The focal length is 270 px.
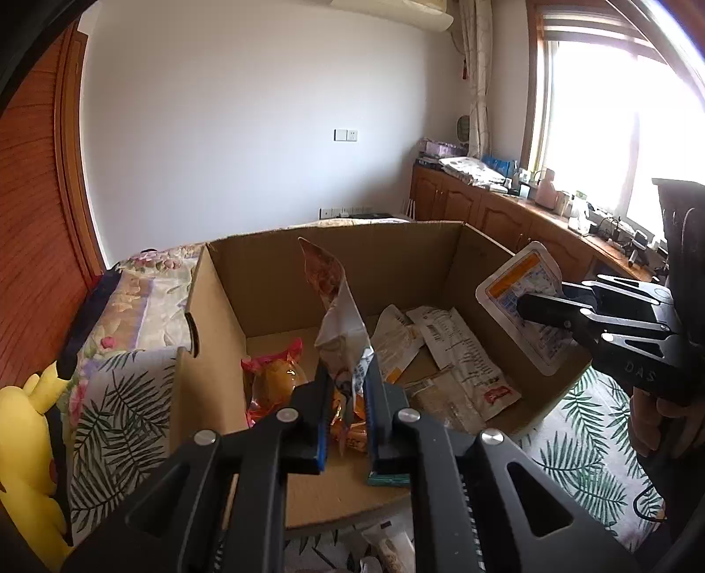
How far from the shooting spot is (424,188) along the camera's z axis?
6.291ft

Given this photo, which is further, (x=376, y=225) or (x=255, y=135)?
(x=255, y=135)

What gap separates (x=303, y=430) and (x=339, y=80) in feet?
6.550

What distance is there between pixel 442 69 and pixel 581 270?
181.9 cm

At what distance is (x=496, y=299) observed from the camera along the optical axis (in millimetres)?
164

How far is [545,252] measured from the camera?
0.156 m

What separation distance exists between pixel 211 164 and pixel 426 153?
5.110 ft

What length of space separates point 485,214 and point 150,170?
215.4cm

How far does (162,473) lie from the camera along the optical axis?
47 millimetres

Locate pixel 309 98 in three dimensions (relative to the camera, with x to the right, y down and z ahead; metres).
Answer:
(-0.275, -1.281, 1.437)

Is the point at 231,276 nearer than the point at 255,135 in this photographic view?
Yes

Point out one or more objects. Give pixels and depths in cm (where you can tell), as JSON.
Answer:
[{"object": "yellow plush toy", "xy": [27, 441]}, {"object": "wooden cabinet", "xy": [485, 207], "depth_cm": 140.7}, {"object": "open cardboard box", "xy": [441, 240], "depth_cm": 31.6}]

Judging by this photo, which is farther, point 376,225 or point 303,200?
point 303,200

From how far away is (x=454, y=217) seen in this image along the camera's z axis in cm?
168.1

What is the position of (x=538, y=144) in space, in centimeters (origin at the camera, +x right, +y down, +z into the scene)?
(126.9, -100.0, 129.5)

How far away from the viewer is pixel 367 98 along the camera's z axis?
1.549 m

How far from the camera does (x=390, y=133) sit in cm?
176.1

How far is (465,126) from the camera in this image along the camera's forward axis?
174.7 centimetres
